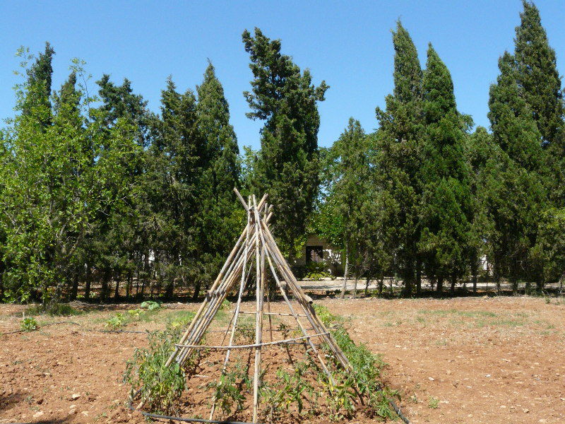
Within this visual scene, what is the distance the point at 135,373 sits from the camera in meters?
6.04

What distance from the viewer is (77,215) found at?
1338 centimetres

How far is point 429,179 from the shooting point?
17297mm

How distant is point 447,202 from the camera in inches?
664

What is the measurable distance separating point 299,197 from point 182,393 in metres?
12.6

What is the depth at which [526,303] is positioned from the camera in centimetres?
1378

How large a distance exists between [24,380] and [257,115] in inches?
552

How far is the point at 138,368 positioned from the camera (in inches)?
211

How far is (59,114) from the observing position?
1333 centimetres

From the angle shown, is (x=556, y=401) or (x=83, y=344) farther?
(x=83, y=344)

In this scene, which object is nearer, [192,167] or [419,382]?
[419,382]

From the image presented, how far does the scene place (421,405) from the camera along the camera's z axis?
17.5 ft

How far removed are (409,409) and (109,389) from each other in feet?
11.3

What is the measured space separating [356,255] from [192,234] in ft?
19.9

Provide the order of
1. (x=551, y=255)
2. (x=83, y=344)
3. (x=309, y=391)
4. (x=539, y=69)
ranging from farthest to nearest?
(x=539, y=69), (x=551, y=255), (x=83, y=344), (x=309, y=391)

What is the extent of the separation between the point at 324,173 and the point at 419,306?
44.2 feet

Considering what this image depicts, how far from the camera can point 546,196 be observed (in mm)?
17031

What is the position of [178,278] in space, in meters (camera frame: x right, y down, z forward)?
(-3.65, 2.32, 16.95)

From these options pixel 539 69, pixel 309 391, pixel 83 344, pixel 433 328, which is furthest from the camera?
pixel 539 69

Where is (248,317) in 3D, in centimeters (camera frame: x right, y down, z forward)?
(-78, 245, 1123)

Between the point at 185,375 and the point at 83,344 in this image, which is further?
the point at 83,344

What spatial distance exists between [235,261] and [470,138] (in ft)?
72.3

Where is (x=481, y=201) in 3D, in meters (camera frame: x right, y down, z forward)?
(7.28, -0.38, 17.70)
